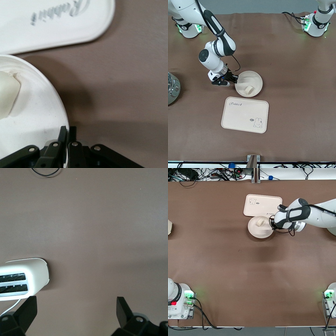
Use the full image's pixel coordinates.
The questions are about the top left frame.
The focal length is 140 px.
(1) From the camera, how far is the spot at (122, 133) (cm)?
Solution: 16.5 centimeters.
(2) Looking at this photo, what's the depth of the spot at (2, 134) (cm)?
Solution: 19.6 centimeters.
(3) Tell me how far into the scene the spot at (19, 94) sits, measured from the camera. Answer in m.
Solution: 0.177 meters.
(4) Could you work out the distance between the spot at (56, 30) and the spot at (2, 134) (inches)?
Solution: 6.7 inches.
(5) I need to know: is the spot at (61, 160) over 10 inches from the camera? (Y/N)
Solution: N.
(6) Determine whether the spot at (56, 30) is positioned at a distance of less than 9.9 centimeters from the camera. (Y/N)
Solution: N.
